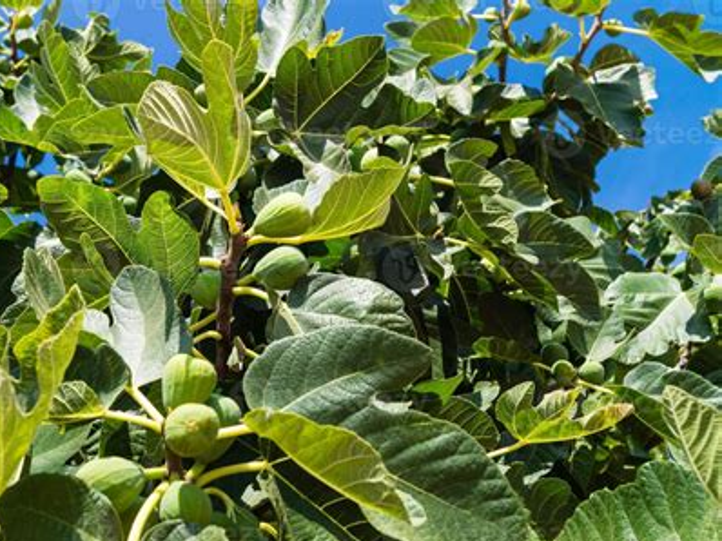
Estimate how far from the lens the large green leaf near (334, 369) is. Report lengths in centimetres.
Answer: Somewhere near 90.3cm.
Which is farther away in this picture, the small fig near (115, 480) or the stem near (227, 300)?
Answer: The stem is further.
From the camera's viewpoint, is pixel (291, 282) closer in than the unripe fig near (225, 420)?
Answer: No
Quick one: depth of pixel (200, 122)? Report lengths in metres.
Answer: I'd say 0.959m.
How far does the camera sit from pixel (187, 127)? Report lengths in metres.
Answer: 0.955m, roughly.
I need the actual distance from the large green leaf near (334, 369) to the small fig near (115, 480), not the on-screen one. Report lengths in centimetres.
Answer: Close to 15.3cm.
